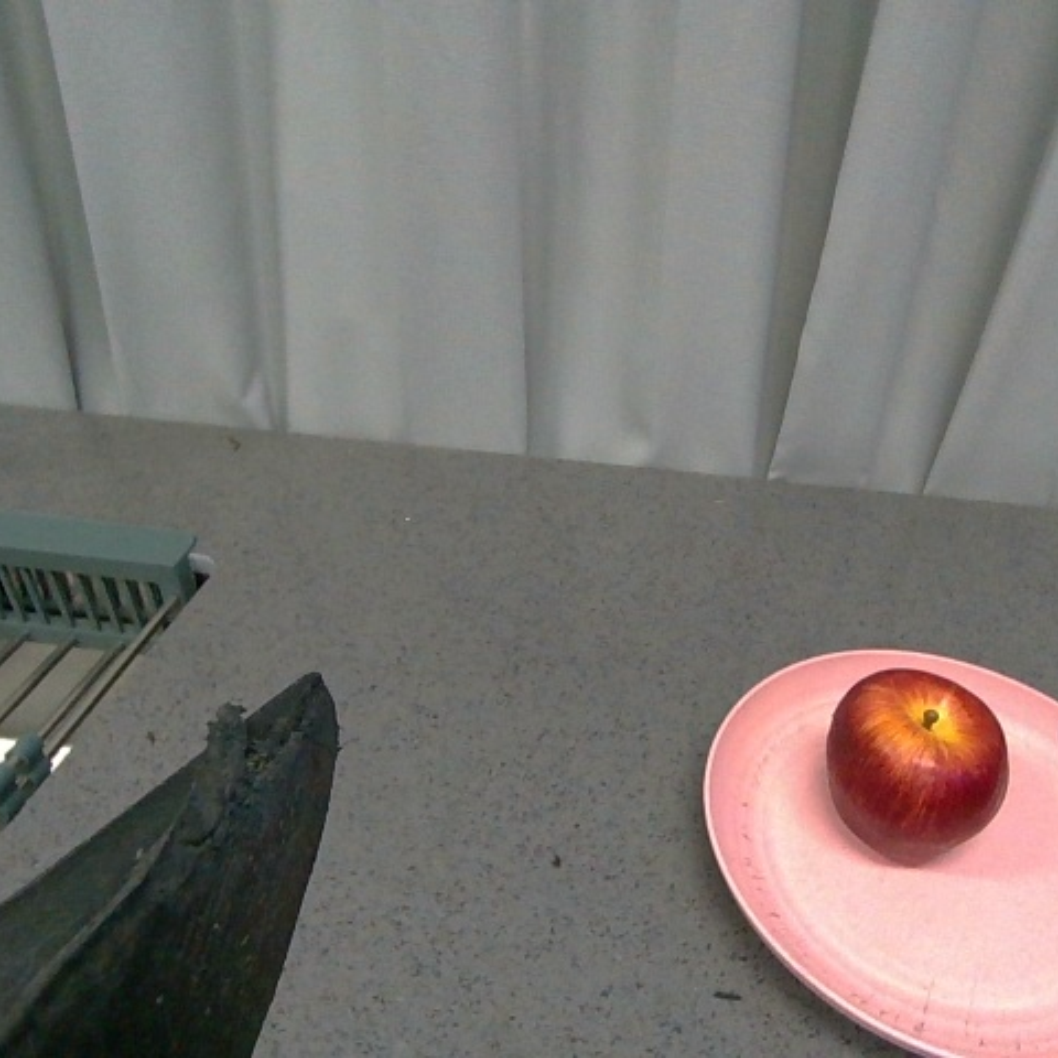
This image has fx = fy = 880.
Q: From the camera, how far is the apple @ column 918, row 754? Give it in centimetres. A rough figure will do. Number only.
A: 38
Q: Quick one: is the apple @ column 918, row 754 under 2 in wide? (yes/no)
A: No
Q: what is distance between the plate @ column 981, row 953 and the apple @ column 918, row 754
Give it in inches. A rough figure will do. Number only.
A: 4
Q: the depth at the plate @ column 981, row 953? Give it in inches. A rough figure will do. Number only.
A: 15
